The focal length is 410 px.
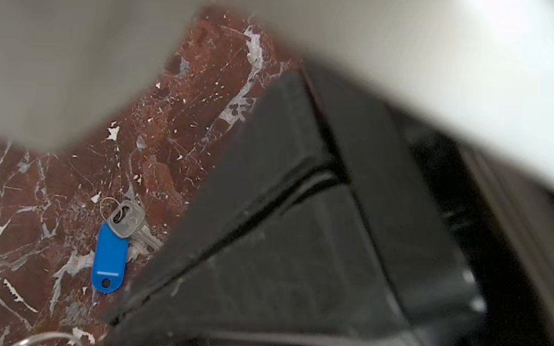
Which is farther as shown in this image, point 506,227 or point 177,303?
point 177,303

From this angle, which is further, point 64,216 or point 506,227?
point 64,216

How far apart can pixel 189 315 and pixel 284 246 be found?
27 millimetres

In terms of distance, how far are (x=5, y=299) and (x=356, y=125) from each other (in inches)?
10.83

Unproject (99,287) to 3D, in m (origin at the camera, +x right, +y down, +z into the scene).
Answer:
(-0.120, 0.072, 0.256)

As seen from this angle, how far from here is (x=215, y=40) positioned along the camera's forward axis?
0.34 metres

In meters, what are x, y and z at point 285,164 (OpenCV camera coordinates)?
(0.001, -0.001, 0.072)

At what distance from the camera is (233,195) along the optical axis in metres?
0.08

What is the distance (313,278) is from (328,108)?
0.086ft

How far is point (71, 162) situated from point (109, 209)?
0.05m

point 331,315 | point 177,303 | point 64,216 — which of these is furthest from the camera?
point 64,216

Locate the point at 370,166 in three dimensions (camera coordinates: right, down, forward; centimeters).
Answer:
(1.3, -0.1, 6.4)

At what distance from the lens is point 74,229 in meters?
0.27

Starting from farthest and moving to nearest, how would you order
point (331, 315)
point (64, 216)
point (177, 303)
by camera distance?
point (64, 216) → point (177, 303) → point (331, 315)

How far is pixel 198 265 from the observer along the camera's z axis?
0.08 metres

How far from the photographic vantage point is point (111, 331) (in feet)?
0.33

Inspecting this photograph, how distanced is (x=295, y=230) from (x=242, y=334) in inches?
0.88

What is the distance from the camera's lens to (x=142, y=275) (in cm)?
9.4

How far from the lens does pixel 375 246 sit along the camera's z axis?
59 millimetres

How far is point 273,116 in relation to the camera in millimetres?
77

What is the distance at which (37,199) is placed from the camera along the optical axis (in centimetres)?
27.1

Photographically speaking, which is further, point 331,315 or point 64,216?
point 64,216

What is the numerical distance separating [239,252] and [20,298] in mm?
246
